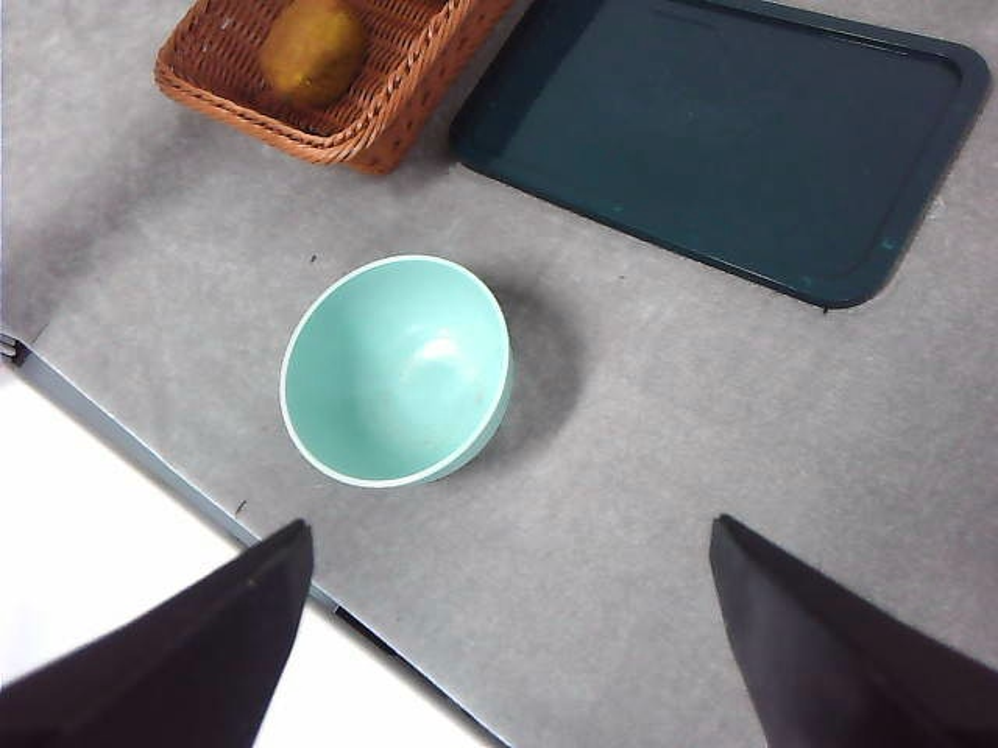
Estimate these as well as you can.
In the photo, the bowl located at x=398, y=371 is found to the left of the gripper.
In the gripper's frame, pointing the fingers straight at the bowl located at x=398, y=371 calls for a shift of 6.3 cm left and 7.0 cm down.
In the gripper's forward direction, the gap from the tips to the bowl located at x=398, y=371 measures 26.2 cm.
